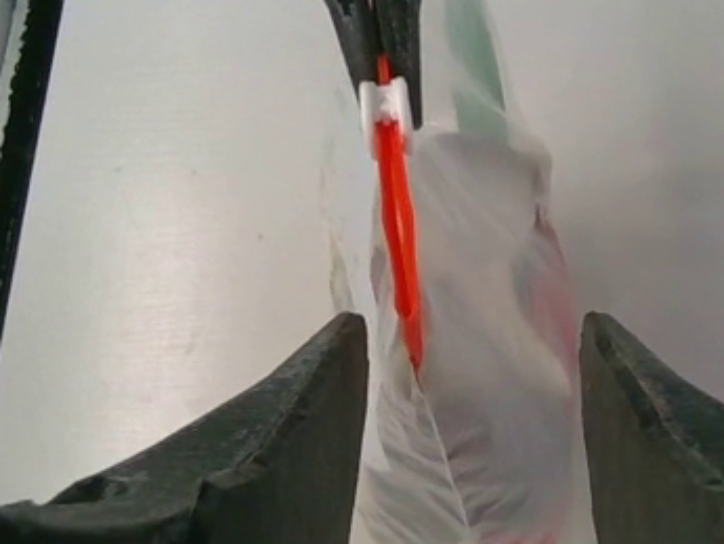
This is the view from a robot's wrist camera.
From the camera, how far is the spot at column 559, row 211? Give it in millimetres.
451 millimetres
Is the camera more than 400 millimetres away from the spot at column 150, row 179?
yes
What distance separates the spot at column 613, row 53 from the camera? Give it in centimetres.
48.1 centimetres
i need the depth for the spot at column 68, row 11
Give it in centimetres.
56.2 centimetres
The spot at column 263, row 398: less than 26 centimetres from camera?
yes
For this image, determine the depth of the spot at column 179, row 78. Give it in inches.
20.7 inches
